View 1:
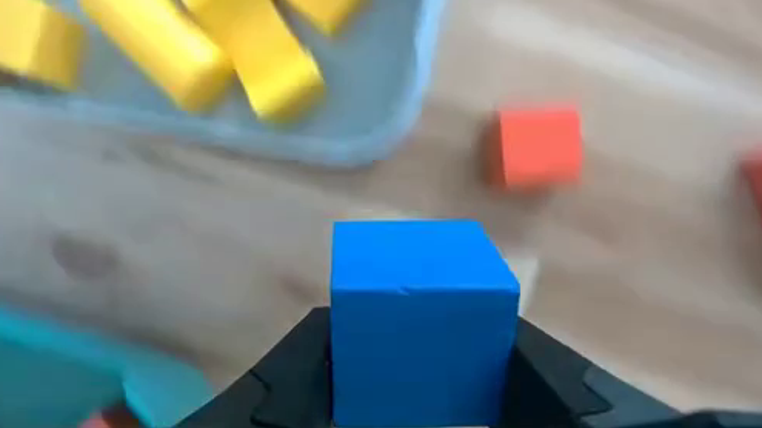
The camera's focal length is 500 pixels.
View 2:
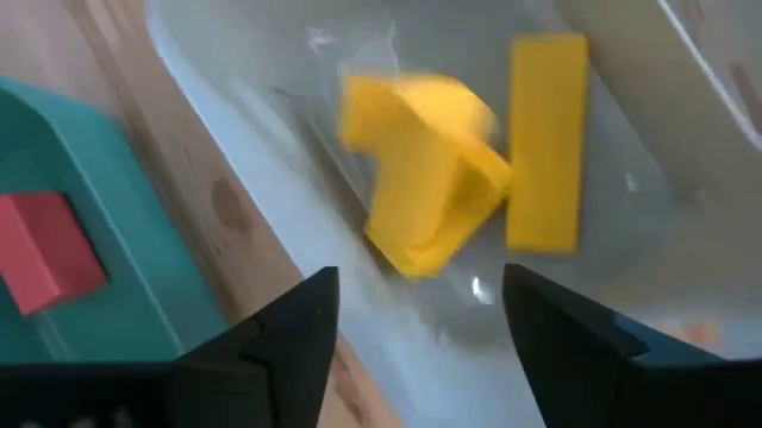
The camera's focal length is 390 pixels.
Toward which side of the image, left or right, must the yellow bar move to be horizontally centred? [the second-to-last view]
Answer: right
